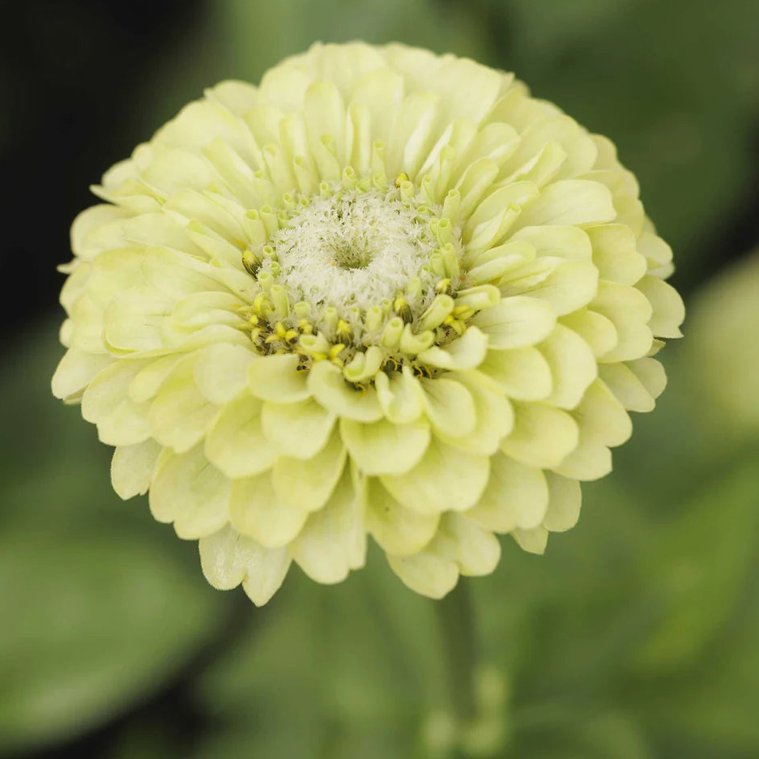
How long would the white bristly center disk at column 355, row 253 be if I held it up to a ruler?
I make the white bristly center disk at column 355, row 253 about 2.2 centimeters.

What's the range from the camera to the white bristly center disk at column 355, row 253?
It's roughly 19.3 centimeters from the lens.

